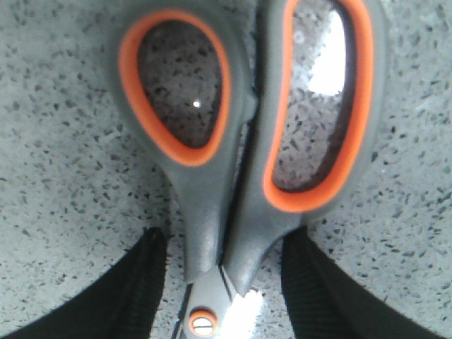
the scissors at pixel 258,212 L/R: right
